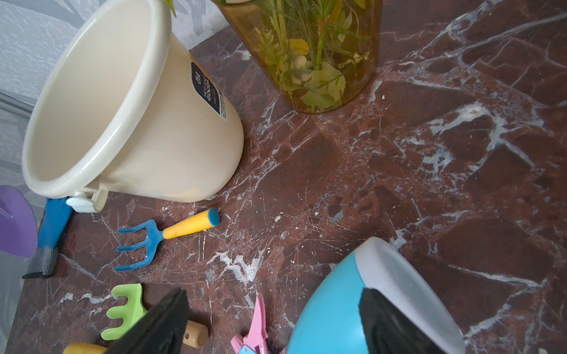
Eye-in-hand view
Where along the depth axis is the surface at (40, 169), counting from the camera?
a) 0.326 m
b) 0.778 m
c) 0.503 m
d) 0.211 m
=> d
I want the one farther from the camera, the surface at (169, 266) or the surface at (160, 343).
a) the surface at (169, 266)
b) the surface at (160, 343)
=> a
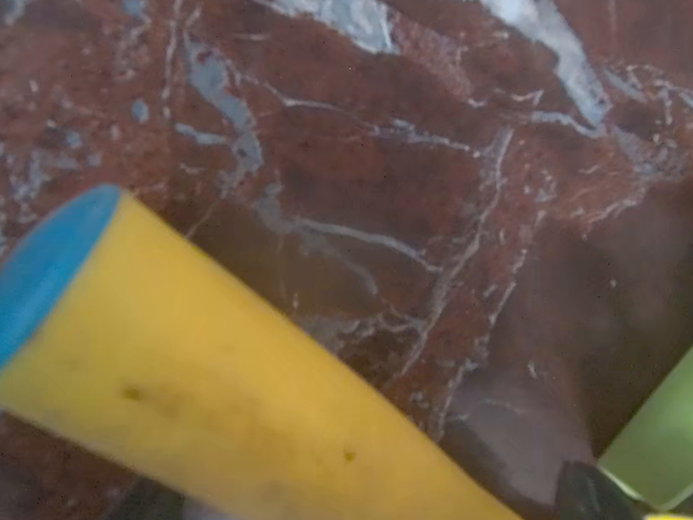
Where along the depth axis is the surface at (133, 509), counting from the camera?
a) 0.089 m
b) 0.044 m
c) 0.063 m
d) 0.031 m
=> a
I want the one farther from the camera, the surface at (626, 329) or the surface at (8, 187).
a) the surface at (626, 329)
b) the surface at (8, 187)
=> a
